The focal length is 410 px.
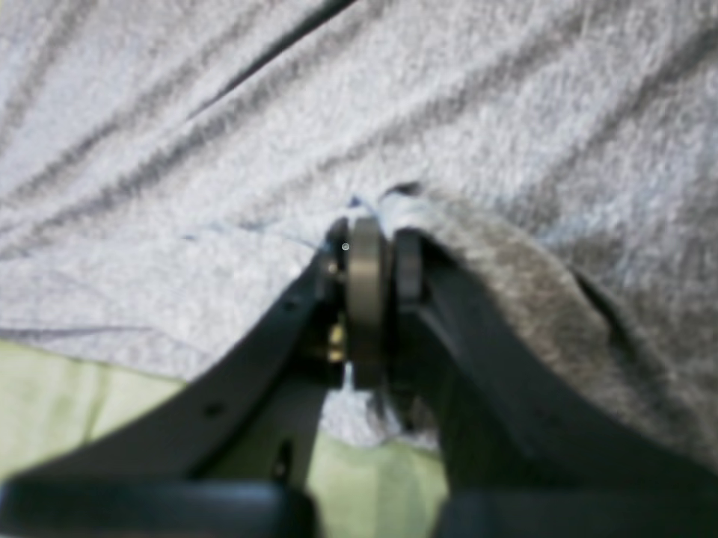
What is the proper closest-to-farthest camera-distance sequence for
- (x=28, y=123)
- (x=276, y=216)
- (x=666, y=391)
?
(x=666, y=391), (x=276, y=216), (x=28, y=123)

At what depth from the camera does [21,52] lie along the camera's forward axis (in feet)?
1.166

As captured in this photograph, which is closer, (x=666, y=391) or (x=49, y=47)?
(x=666, y=391)

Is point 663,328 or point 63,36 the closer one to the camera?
point 663,328

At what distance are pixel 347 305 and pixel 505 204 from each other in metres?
0.095

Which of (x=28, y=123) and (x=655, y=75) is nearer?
(x=655, y=75)

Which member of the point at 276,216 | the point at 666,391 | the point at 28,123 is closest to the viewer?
the point at 666,391

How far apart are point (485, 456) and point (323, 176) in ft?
0.522

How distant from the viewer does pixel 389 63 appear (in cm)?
19.7

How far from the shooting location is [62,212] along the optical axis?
27.8 centimetres

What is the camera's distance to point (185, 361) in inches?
8.25

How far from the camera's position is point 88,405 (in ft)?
0.754

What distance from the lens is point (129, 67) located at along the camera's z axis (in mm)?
285

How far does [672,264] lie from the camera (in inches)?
5.15

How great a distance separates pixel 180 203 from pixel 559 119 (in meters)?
0.198

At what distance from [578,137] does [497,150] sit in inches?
1.18

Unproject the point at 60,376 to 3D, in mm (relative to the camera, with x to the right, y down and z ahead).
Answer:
(-172, 62, 244)

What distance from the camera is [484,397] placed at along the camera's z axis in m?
0.061

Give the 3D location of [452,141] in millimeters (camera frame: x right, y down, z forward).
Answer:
(40, -55, 174)

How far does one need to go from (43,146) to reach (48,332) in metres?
0.144

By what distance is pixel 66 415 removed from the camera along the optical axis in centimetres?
23.3

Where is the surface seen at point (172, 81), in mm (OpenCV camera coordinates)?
(-117, -118, 263)

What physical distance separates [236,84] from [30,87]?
21.4 centimetres
